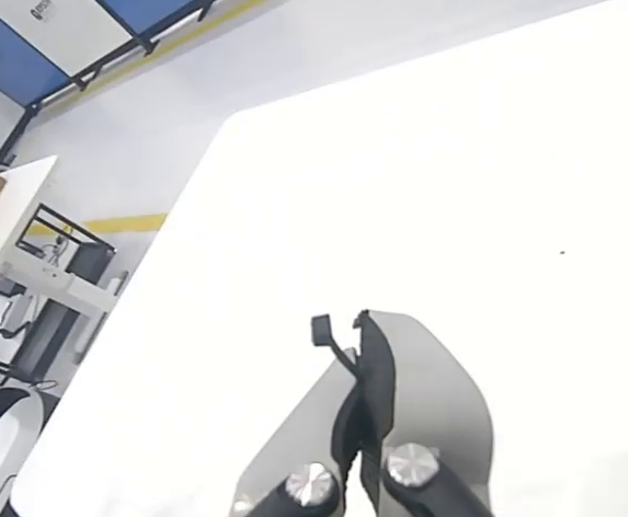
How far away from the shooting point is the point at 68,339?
2.357 m

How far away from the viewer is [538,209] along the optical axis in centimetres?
32.6

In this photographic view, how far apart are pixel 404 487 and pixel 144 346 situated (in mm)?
555

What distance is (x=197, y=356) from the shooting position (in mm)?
508

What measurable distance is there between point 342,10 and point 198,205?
200.3 cm

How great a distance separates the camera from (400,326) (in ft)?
0.372

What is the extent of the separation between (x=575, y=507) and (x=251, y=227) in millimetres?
435

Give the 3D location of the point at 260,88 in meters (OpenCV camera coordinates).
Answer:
(-0.217, -0.762, 2.556)

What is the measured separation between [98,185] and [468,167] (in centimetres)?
332.6

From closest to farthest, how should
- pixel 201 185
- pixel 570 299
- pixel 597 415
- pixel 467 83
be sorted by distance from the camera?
1. pixel 597 415
2. pixel 570 299
3. pixel 467 83
4. pixel 201 185

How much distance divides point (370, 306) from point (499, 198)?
12.6 cm

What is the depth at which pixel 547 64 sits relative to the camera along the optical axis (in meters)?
0.392

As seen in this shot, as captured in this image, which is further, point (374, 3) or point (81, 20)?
point (81, 20)

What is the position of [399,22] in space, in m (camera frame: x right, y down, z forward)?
(0.354, -0.878, 2.033)

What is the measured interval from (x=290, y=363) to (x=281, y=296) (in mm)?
77

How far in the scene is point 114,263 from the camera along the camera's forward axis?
2689 millimetres

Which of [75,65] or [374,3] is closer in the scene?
[374,3]

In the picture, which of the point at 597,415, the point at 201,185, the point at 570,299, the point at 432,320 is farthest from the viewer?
the point at 201,185

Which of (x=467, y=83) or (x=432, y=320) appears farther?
(x=467, y=83)

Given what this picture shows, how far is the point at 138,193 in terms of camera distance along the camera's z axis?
2942mm

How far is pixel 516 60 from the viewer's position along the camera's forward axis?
16.52 inches

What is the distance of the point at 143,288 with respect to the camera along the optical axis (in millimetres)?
669

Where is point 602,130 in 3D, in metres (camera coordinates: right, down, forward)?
(0.198, -0.086, 0.324)
